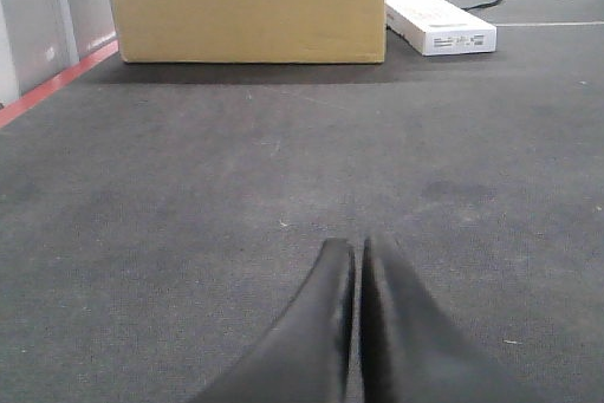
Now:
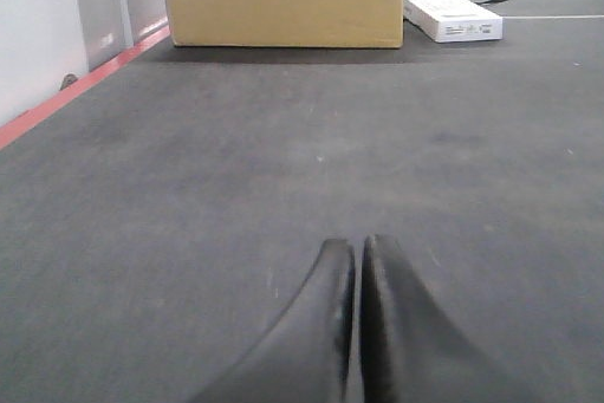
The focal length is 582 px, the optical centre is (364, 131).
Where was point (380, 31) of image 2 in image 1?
[360, 44]
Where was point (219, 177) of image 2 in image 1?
[150, 256]
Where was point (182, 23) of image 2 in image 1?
[132, 36]
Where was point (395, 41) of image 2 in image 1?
[377, 56]
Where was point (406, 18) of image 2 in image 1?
[388, 26]
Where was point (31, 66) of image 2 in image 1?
out of view
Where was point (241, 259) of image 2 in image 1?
out of view
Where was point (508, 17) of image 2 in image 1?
[499, 24]
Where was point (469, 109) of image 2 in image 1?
[467, 145]
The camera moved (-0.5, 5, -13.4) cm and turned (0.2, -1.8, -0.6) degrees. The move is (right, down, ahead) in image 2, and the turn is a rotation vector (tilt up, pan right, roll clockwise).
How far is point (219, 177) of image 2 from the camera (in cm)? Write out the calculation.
Same point in image 1: (150, 256)
Lens distortion: small
Without the rotation = (150, 256) rotated by (-0.2, 1.8, 0.6) degrees = (169, 255)
Parallax in y = 255 - 177 = 78 px
Pixels from centre = 255 - 131 = 124 px
Depth = (focal length * move down - pixels from centre * move ahead) / parallax = (582 * 5 - 124 * (-13.4)) / 78 = (2910 - (-1661.6)) / 78 = 4571.6 / 78 = 58.6 cm
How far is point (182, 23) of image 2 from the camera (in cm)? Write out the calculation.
Same point in image 1: (132, 36)
Lens distortion: small
Without the rotation = (132, 36) rotated by (-0.2, 1.8, 0.6) degrees = (154, 37)
Parallax in x = 154 - 182 = -28 px
Pixels from centre = 154 - 364 = -210 px
Depth = (focal length * move right - pixels from centre * move ahead) / parallax = (582 * (-0.5) - (-210) * (-13.4)) / (-28) = (-291 - 2814) / (-28) = -3105 / (-28) = 110.9 cm
